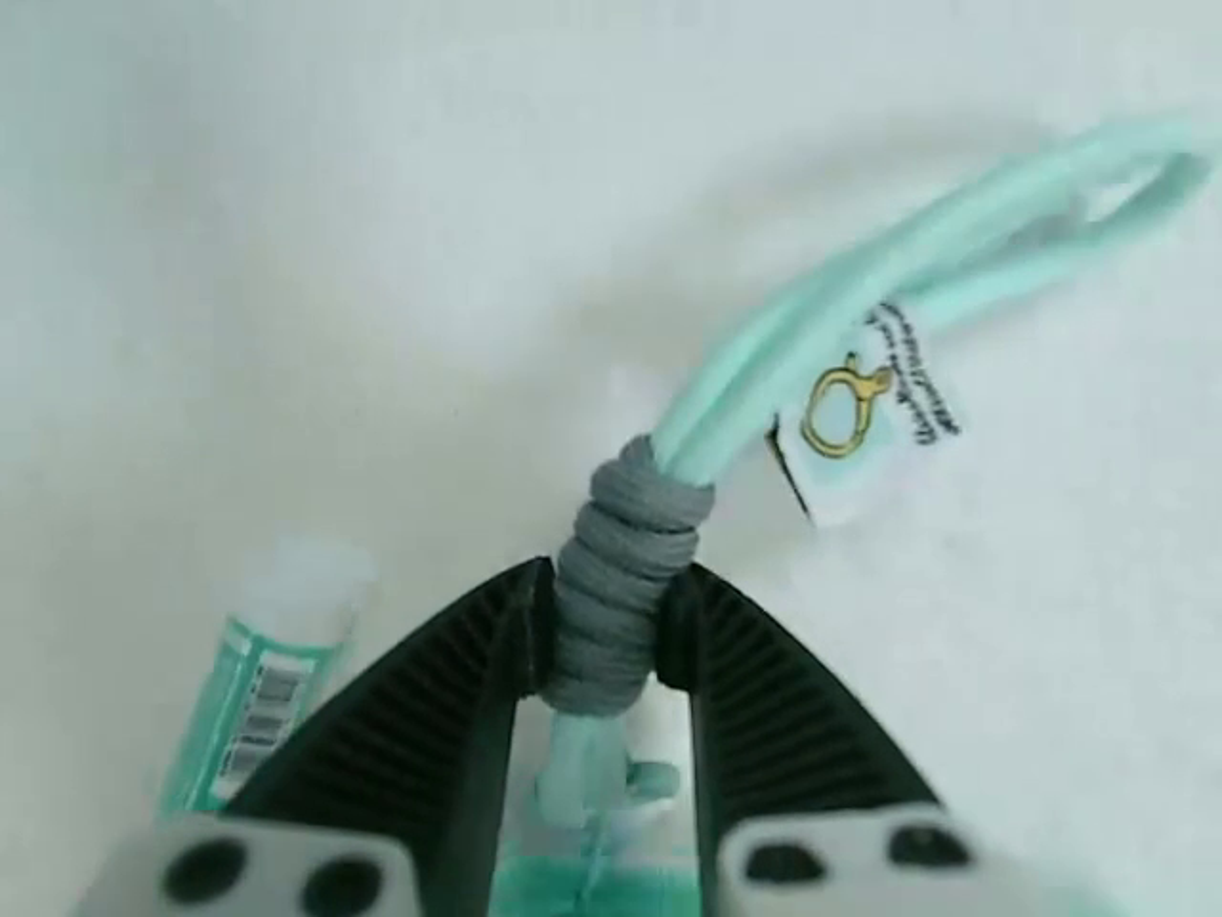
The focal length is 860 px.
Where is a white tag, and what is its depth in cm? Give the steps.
Position in the image: (850, 434)
Edges: (787, 472), (927, 363)
Apparent size = sqrt((927 - 787)**2 + (472 - 363)**2) = 177 px
True size ~ 2.9 cm
Distance from the camera = focal length * true size / apparent size = 860 * 2.9 / 177 = 14.1 cm
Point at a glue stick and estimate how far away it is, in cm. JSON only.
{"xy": [294, 612], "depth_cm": 16.9}
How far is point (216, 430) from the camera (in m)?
0.169
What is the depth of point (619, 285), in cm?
15.8
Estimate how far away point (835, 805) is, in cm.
8.4
